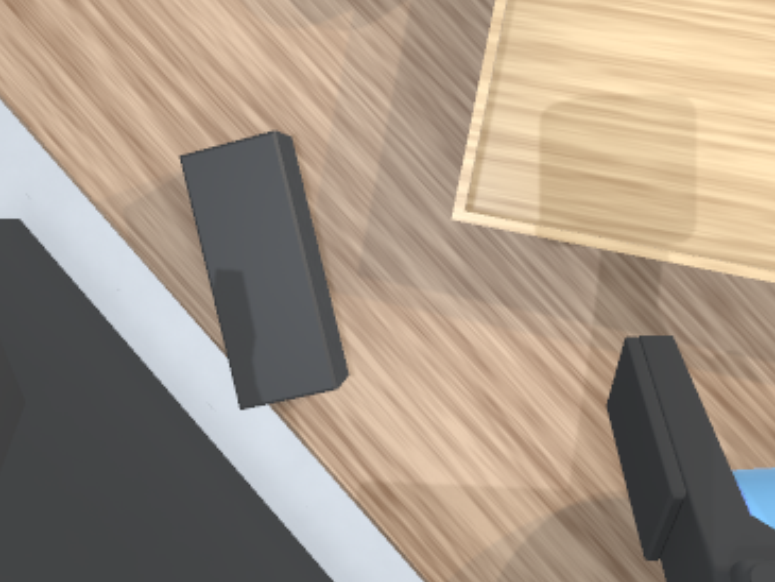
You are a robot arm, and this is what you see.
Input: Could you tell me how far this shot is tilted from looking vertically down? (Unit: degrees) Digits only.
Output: 8
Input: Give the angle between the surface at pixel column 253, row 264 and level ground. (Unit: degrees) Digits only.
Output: 0
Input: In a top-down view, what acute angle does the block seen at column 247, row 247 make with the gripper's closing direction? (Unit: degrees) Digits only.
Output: 76
